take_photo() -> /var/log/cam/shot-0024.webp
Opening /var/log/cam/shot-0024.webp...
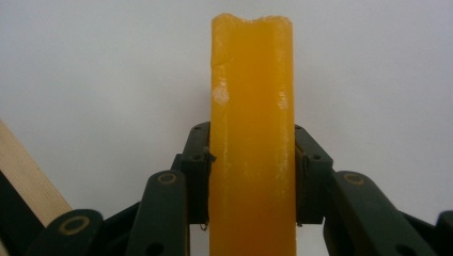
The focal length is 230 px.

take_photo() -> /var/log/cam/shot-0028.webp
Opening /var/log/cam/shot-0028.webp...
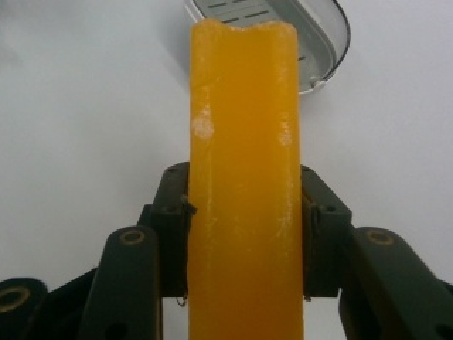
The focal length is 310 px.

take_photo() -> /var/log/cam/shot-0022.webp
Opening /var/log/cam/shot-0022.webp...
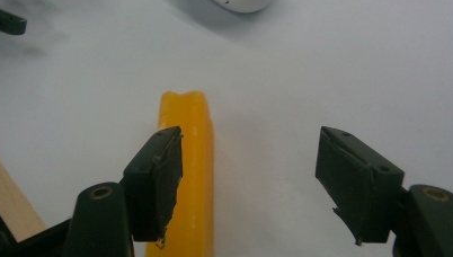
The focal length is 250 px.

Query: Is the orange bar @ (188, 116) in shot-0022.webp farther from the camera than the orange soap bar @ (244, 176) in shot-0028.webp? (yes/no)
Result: yes
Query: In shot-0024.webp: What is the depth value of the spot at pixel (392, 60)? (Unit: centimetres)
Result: 18.4
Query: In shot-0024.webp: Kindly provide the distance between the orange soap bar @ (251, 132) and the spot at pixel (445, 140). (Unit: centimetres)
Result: 18.6
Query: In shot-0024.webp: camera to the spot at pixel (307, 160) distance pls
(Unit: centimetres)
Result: 7.4
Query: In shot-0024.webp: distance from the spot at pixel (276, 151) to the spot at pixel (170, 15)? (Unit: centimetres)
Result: 15.4
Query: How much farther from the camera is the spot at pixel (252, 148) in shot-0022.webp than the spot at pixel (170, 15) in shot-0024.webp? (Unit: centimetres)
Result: 3.1
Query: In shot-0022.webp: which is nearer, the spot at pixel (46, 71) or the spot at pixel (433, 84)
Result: spot at pixel (433, 84)
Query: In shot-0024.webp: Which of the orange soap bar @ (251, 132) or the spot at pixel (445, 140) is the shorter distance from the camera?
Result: orange soap bar @ (251, 132)
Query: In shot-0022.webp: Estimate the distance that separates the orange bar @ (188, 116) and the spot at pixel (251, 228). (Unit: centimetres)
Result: 10.2
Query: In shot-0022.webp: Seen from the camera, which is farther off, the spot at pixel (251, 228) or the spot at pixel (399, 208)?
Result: spot at pixel (251, 228)
